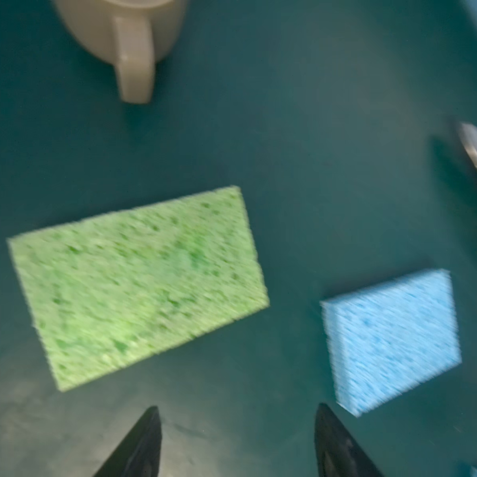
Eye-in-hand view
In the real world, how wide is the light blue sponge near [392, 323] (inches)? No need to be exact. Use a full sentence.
The real-world width of the light blue sponge near [392, 323] is close to 3 in.

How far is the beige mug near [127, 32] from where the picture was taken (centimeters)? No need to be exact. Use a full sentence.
Relative to the camera, the beige mug near [127, 32] sits at a depth of 11 cm.

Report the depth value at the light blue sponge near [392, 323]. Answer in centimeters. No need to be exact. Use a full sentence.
The distance between the lens and the light blue sponge near [392, 323] is 20 cm.

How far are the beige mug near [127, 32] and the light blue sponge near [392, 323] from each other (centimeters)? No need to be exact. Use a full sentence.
Between the beige mug near [127, 32] and the light blue sponge near [392, 323], the distance is 23 cm.

